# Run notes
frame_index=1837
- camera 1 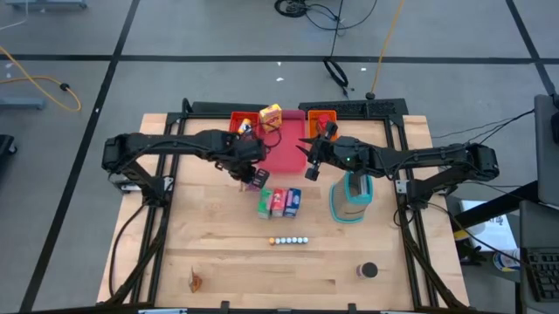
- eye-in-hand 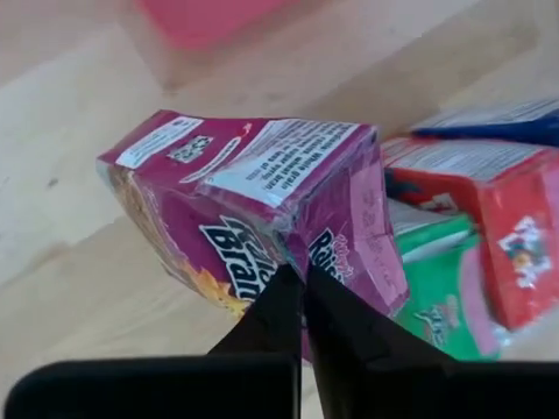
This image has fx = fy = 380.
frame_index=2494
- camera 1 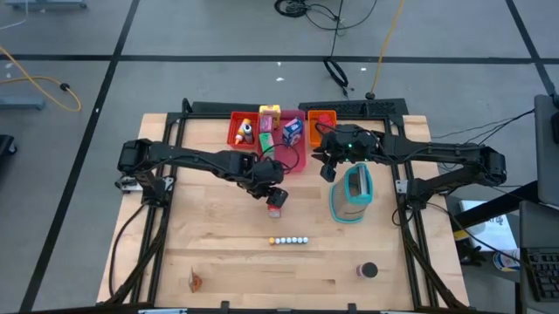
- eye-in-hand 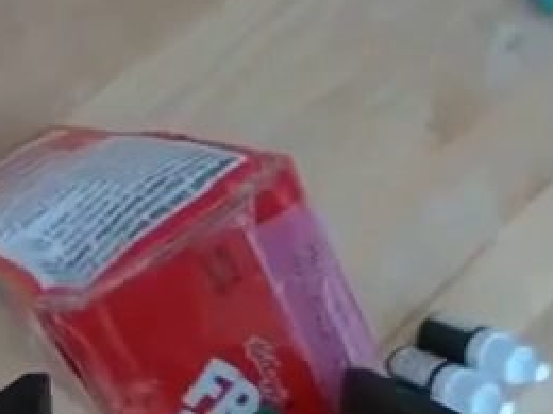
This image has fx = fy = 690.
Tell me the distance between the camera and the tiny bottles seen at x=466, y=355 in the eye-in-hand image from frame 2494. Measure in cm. Roughly 26.3 cm
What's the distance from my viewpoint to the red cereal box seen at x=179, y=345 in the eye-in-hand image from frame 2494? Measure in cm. Roughly 9.0 cm
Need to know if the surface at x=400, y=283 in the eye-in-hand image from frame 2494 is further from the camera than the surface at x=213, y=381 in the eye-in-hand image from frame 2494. Yes
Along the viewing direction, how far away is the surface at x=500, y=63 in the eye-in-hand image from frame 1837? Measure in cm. Roughly 26.6 cm
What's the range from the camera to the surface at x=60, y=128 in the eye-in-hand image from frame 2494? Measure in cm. Roughly 19.6 cm
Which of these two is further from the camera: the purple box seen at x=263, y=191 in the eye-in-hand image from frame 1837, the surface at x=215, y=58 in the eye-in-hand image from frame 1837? The surface at x=215, y=58 in the eye-in-hand image from frame 1837
